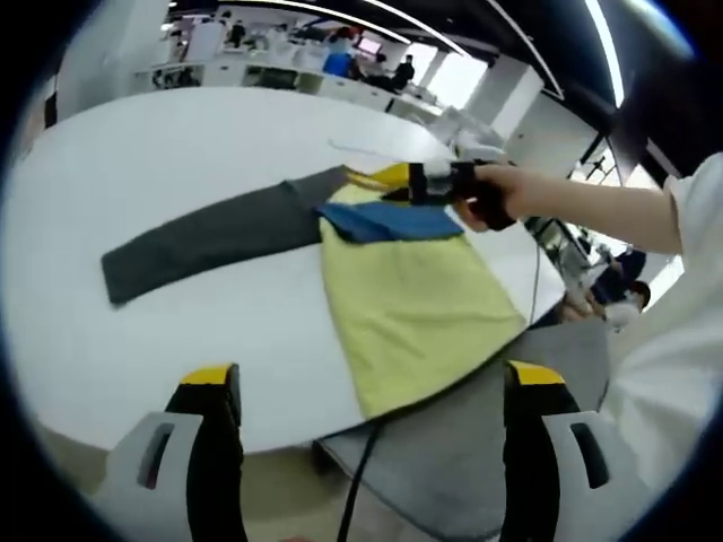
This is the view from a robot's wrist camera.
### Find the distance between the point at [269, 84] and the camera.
It's roughly 227.6 centimetres from the lens.

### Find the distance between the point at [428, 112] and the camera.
It's roughly 260.3 centimetres from the lens.

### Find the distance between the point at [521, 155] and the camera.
It's roughly 392.7 centimetres from the lens.

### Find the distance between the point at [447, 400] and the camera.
It's roughly 25.4 centimetres from the lens.

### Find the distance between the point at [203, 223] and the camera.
It's roughly 26.3 centimetres from the lens.

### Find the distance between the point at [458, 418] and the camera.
It's roughly 24.2 centimetres from the lens.

